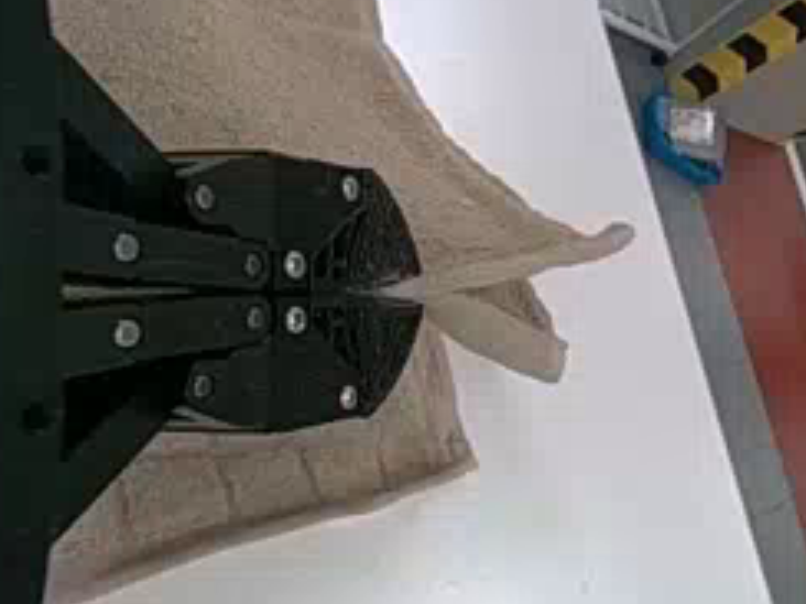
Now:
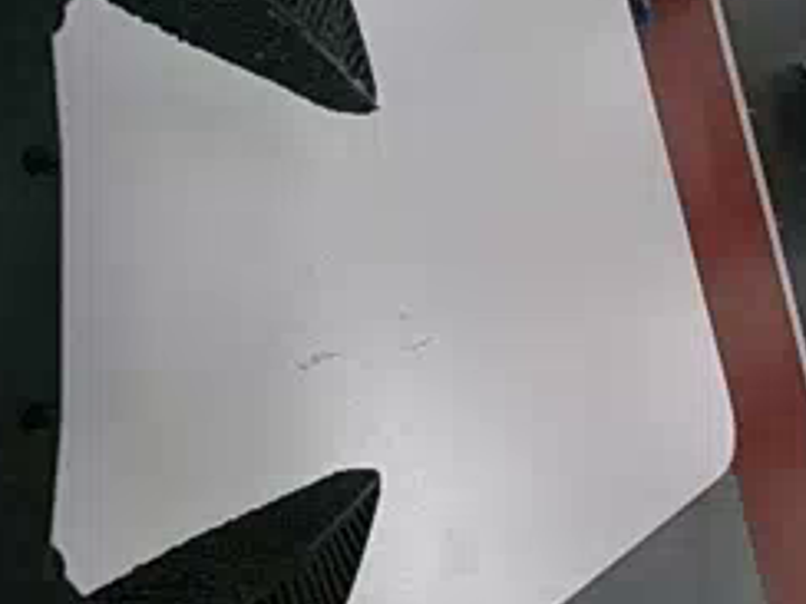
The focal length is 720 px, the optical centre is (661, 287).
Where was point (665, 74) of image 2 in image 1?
[743, 228]
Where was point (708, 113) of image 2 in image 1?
[789, 262]
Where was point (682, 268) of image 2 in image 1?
[730, 540]
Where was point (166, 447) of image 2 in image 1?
out of view
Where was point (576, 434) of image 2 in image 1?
out of view
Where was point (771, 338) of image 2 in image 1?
out of view
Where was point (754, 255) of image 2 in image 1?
out of view
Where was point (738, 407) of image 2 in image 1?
out of view
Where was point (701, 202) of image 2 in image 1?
[787, 354]
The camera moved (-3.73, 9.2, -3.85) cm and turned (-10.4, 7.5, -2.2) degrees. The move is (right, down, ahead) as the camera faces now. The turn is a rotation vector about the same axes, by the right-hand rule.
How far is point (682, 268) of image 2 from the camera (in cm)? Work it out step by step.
In image 1: (730, 540)
Lens distortion: small
With the camera's turn undone = (730, 540) rotated by (10.4, -7.5, 2.2) degrees = (627, 400)
Disparity in y = 400 − 268 = 132 px
Pixels from centre = 400 − 287 = 113 px
Depth = (focal length × move down − pixels from centre × move ahead) ÷ disparity = (720 × 9.2 − 113 × (-3.85)) ÷ 132 = (6624 − (-435.05)) ÷ 132 = 7059.05 ÷ 132 = 53.5 cm
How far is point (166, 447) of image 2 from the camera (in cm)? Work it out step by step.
In image 1: out of view, so can't triangulate
Depth ≈ 21.5 cm
